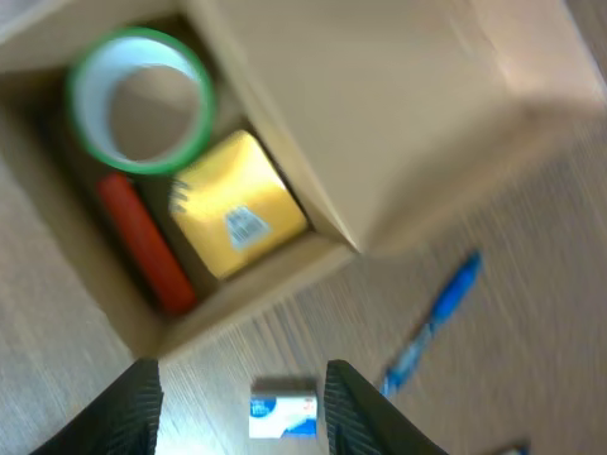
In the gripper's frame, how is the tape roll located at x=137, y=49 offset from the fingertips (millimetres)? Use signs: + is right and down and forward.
-73, -65, 224

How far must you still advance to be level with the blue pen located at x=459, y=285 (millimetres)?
193

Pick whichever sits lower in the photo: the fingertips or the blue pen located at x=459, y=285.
the fingertips

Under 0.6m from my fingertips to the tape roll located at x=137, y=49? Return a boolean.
true

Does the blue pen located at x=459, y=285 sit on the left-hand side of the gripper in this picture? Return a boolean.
false

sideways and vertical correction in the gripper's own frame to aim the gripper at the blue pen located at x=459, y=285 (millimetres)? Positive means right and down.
162, 98

